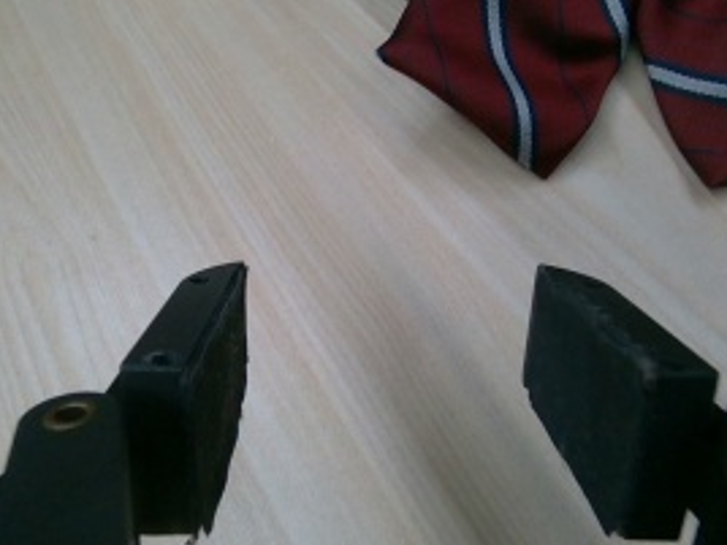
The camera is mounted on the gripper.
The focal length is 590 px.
1. Need depth of the spot at (701, 237) from the camera. Measure in centimetres.
16.3 cm
2. Where along the depth axis is the spot at (611, 410), counting from the camera in centimetres?
7.7 cm
3. I'm wondering how far the spot at (112, 334) is from the spot at (541, 492). Measure in centimetres.
13.0 cm
4. Farther one, the spot at (17, 283) or the spot at (541, 492)?
the spot at (17, 283)
5. How far back from the lens is the spot at (679, 207) in centimetres?
16.7 cm
6. I want to know how far the spot at (112, 334) is from the camera. Measure in centimetres.
18.0 cm
7. Depth of the spot at (291, 158) from the viewer in centimetres?
19.1 cm
8. Give the 3D distance separating the spot at (679, 207) and the spot at (701, 237). Measure in centimetres.
1.0 cm
